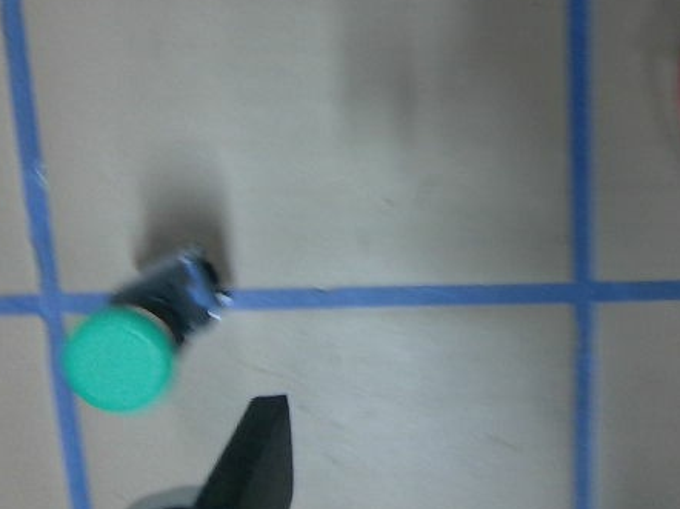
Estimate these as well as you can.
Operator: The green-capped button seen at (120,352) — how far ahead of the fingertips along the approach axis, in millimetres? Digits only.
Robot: 82
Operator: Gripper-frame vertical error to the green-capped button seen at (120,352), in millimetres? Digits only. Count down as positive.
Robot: 21
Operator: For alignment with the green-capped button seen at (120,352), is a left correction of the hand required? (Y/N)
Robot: Y
